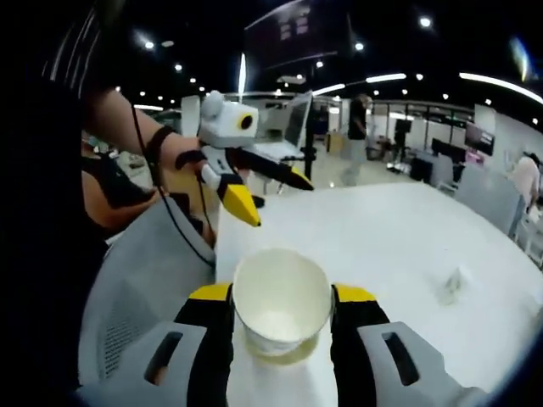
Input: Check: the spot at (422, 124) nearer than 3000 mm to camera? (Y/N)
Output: N
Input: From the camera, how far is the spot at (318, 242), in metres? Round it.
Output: 0.42
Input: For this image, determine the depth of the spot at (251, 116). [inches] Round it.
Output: 9
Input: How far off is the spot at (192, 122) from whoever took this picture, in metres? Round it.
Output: 5.51
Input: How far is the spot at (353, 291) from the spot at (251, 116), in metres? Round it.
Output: 0.25
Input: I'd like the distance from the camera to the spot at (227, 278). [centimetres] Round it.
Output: 32
